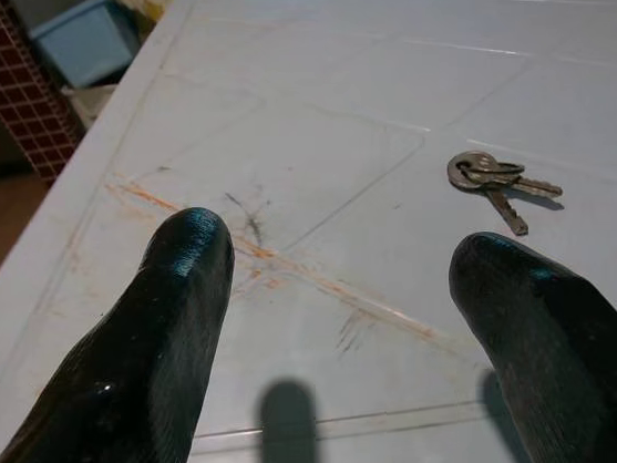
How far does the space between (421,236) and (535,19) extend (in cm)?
26.4

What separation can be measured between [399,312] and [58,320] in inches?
5.41

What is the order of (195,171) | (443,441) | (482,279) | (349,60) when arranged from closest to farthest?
(482,279) < (443,441) < (195,171) < (349,60)

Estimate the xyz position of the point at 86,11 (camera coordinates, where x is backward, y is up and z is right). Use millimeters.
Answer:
(-1088, 529, -532)

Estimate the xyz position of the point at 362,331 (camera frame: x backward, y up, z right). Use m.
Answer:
(-0.160, -0.035, 0.019)

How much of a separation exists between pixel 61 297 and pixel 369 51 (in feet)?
0.89

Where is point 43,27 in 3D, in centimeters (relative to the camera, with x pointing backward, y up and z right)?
(-110.3, 49.7, -64.2)

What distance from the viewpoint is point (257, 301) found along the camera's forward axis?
0.18m

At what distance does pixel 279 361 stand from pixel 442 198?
104 mm

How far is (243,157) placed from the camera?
0.26 metres

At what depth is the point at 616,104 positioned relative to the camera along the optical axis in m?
0.24

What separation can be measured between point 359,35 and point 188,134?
0.18 metres

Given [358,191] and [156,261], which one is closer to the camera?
[156,261]

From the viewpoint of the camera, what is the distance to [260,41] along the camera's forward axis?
396mm

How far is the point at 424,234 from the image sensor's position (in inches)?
7.49

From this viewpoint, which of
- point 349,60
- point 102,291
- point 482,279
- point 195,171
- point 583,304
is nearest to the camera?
point 583,304

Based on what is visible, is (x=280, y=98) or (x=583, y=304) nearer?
(x=583, y=304)

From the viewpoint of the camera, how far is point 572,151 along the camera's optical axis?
0.21 m

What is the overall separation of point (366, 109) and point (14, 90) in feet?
3.93

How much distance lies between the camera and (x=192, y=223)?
0.316 feet

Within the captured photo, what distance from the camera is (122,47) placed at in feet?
3.74

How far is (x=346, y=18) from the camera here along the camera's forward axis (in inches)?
16.14
